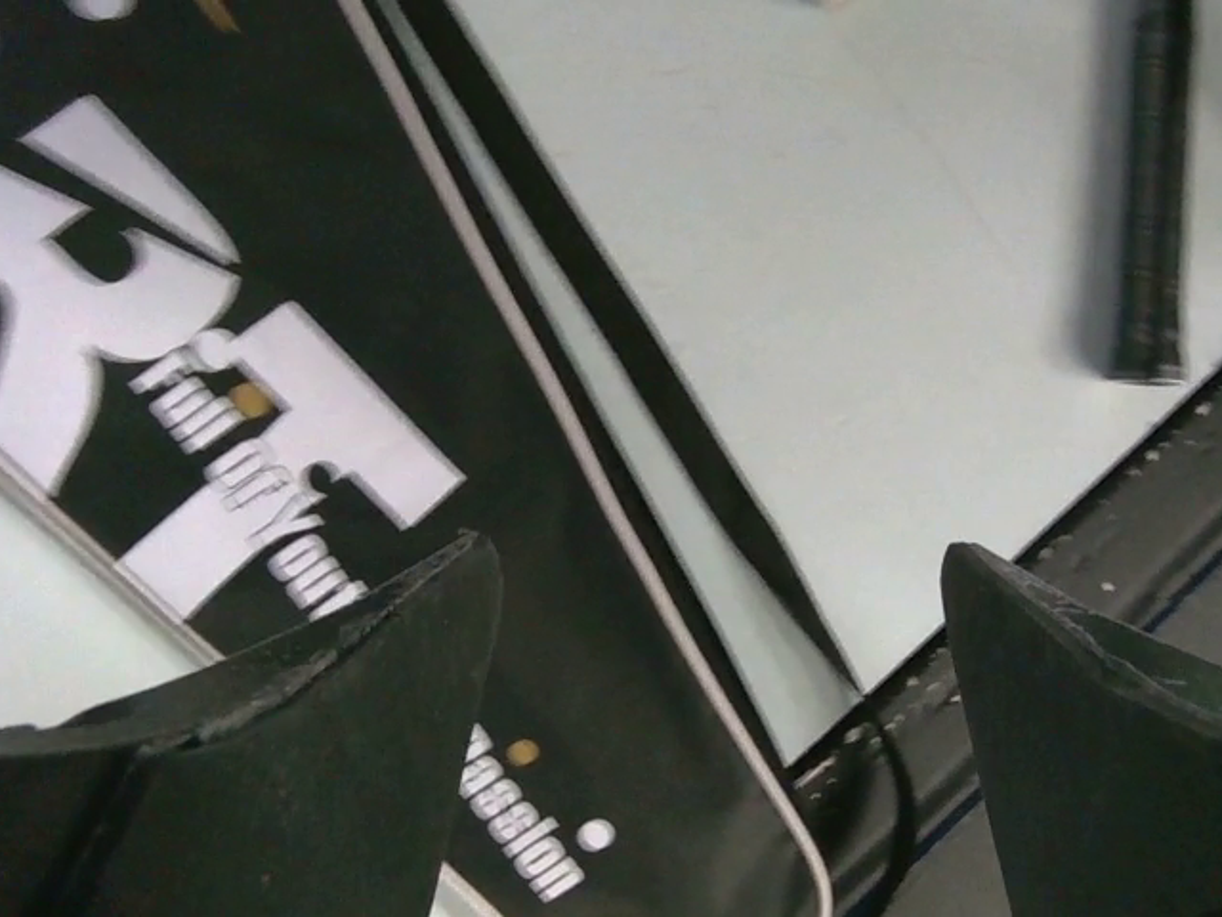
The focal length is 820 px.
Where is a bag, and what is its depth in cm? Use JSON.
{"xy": [241, 363], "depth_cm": 27.0}
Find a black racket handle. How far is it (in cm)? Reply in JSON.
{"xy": [1146, 362], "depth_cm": 34.8}
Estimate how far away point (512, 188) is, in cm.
30.6
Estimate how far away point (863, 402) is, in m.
0.336
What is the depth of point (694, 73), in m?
0.319
